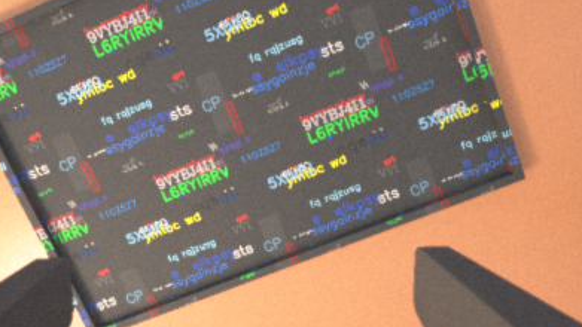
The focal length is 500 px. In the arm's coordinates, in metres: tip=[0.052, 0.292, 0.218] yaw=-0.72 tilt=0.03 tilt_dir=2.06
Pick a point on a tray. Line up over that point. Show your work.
Tray: at (246, 95)
Spot straight below the gripper: (249, 110)
Error right in the picture ≈ -0.002 m
Error up in the picture ≈ 0.010 m
Picture right, in the arm's axes = (cos(yaw), sin(yaw)) = (cos(-0.72), sin(-0.72)) = (0.752, -0.659)
Picture up, in the arm's axes = (-sin(yaw), cos(yaw)) = (0.659, 0.752)
Move = error right × picture right + error up × picture up = -0.002 × (0.752, -0.659) + 0.010 × (0.659, 0.752) = (0.005, 0.009) m
Goal = tip + move = (0.052, 0.292) + (0.005, 0.009) = (0.057, 0.301) m
Length of the move = √(0.005² + 0.009²) = 0.010 m
Lined up before the move (within 0.02 m)? 0.010 < 0.02, so yes
